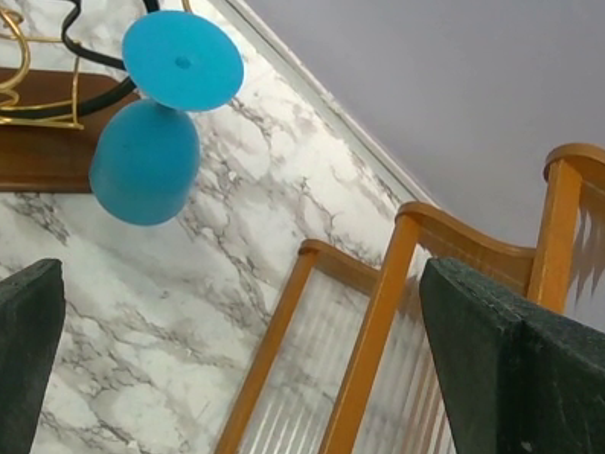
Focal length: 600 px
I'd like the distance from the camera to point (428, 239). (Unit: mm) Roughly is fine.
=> about 507 millimeters
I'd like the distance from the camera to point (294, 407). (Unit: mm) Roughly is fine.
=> about 568 millimeters
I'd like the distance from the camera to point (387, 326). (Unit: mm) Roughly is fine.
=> about 457 millimeters
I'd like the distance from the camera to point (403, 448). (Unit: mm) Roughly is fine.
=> about 585 millimeters
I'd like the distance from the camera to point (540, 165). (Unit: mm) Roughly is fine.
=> about 612 millimeters
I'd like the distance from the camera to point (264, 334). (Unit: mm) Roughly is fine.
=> about 585 millimeters
